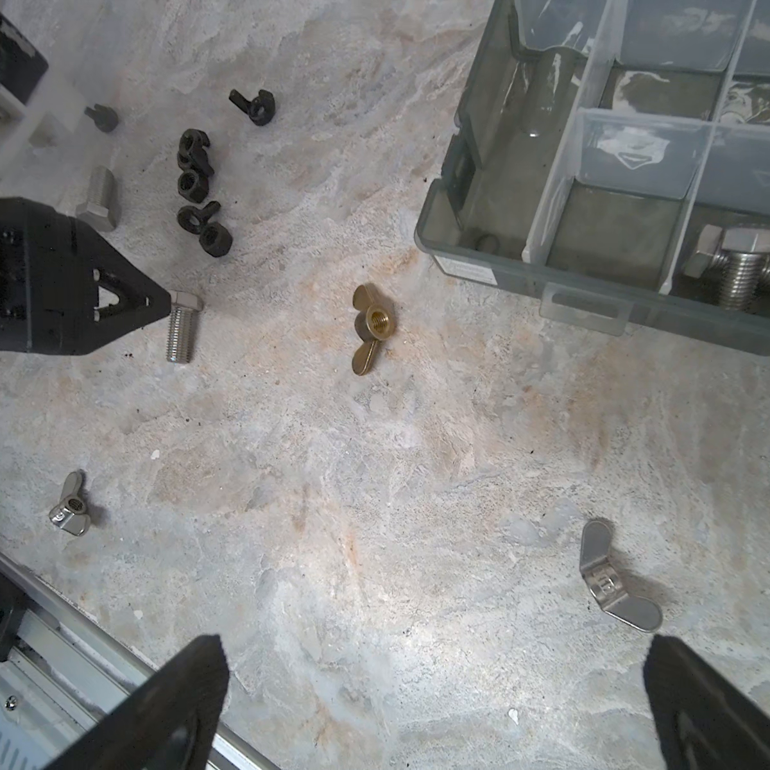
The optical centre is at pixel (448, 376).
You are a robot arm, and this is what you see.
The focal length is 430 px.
Relative to the point where the closed fingertips meet, find the position of the stored screw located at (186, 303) along the camera axes x right, y up, z forward. Give the answer in centimetres.
[-19.0, 12.9, 24.0]
How many centimetres is the brass wing nut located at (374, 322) from the camera along each axis? The axes are x right, y up, z forward; give signed x, y, z.
[-3.9, 5.4, 28.2]
